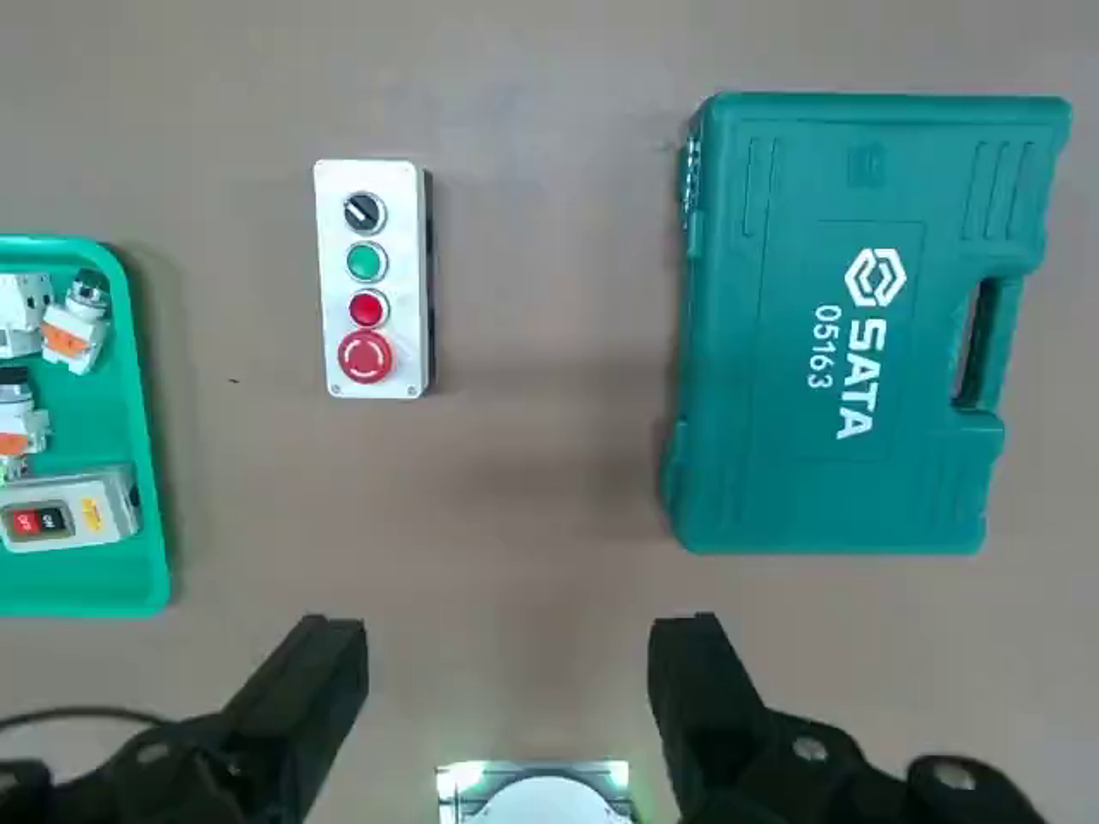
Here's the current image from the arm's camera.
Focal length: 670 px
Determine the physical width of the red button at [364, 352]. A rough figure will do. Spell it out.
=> Four centimetres
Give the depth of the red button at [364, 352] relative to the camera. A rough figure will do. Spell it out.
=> Forty-seven centimetres
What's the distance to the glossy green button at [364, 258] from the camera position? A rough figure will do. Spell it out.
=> Forty-seven centimetres
